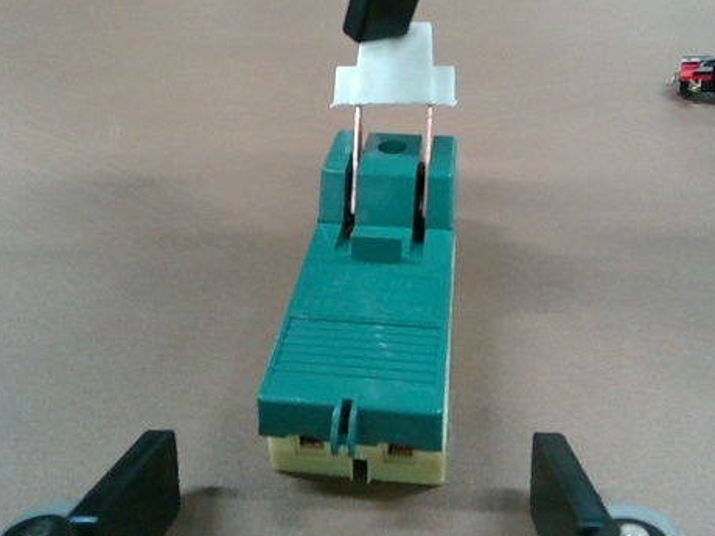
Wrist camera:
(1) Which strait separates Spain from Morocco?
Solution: The Strait of Gibraltar separates Spain from Morocco.
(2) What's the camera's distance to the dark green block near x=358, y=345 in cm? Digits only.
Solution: 14.9
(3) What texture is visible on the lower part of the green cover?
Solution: The lower part of the green cover has a series of parallel horizontal ridges.
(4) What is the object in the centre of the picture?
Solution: The object in the centre is an electrical knife switch.
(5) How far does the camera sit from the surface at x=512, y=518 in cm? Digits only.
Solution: 14.3
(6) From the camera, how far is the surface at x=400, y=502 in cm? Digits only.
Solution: 14.8
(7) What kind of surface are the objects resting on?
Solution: The objects are resting on a plain, flat, brownish-grey surface.
